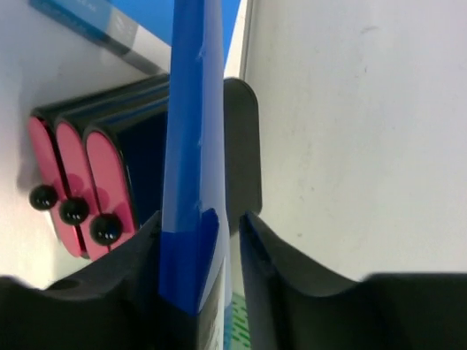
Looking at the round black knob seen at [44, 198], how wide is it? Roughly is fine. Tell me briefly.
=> To fit around the round black knob seen at [44, 198], the fingers should spread 3 cm.
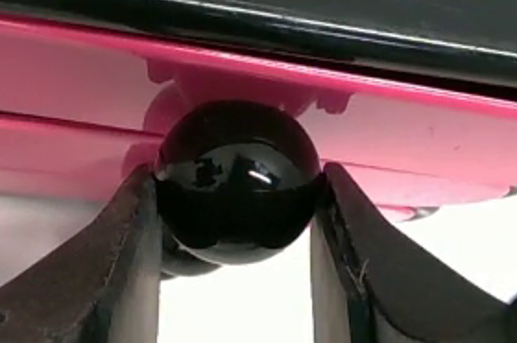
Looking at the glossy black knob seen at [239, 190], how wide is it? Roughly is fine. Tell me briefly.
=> To fit around the glossy black knob seen at [239, 190], the fingers should spread 3 cm.
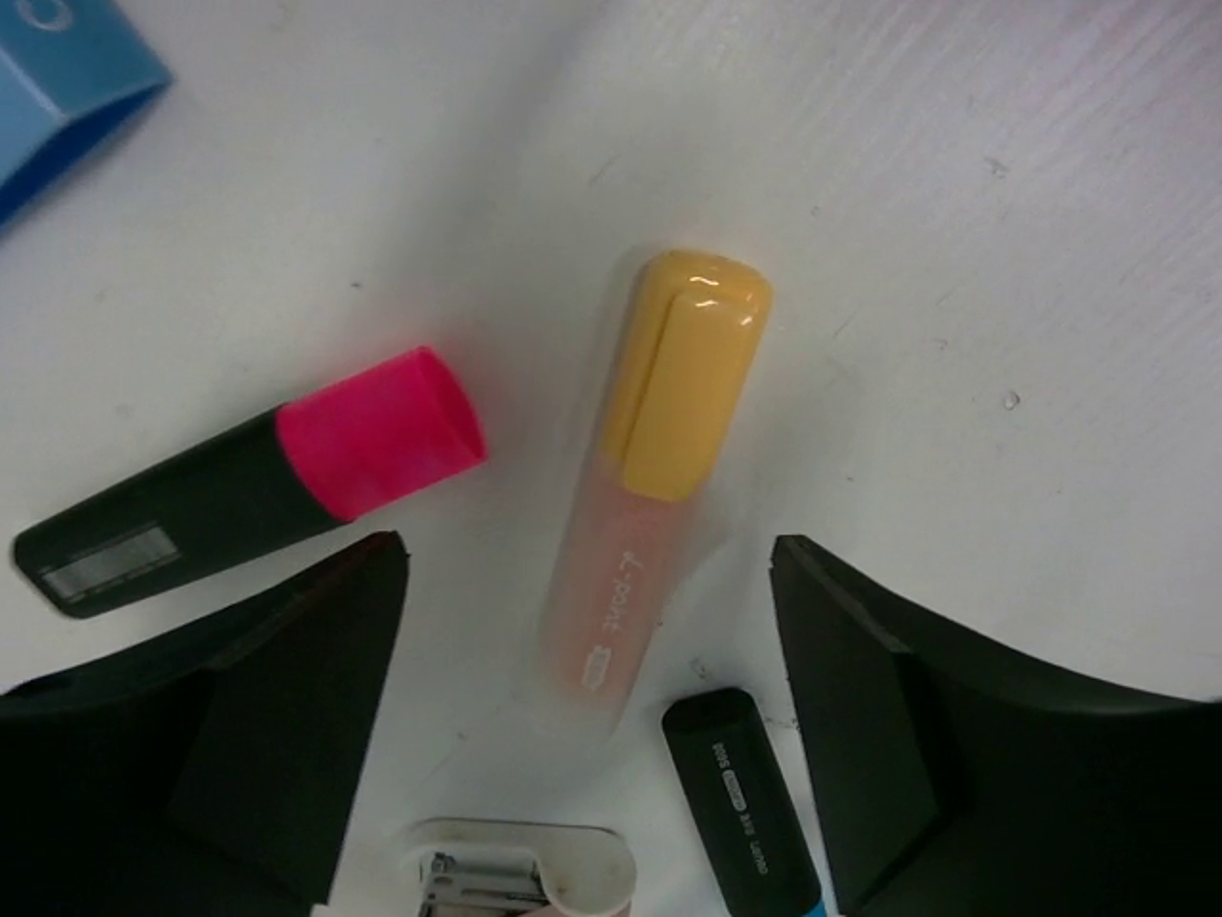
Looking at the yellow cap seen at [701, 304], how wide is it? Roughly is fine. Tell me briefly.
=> To fit around the yellow cap seen at [701, 304], the fingers should spread 2 cm.
